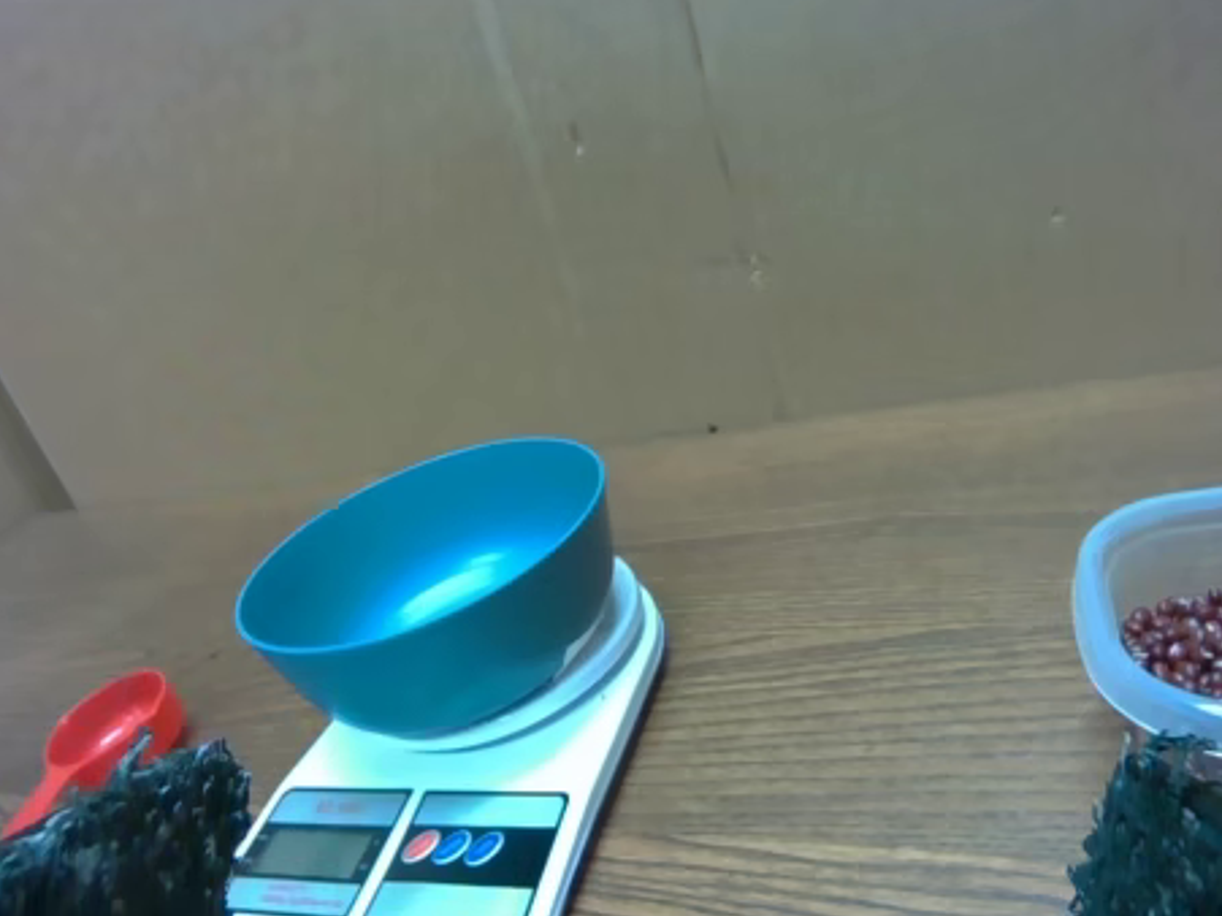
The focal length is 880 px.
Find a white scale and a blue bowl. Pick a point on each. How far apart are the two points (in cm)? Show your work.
White scale: pixel (418, 841), depth: about 33.7 cm
Blue bowl: pixel (448, 657), depth: about 32.4 cm
Offset across the image: about 7.6 cm
Depth offset = 33.7 - 32.4 = 1.3 cm
Total distance = sqrt(offset across the image^2 + depth offset^2) = sqrt(7.6^2 + 1.3^2) = 7.7 cm
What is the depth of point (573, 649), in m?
0.365
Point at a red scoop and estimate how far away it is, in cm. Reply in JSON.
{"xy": [134, 705], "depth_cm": 49.0}
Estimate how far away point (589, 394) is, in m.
0.686
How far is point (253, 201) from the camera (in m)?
0.682
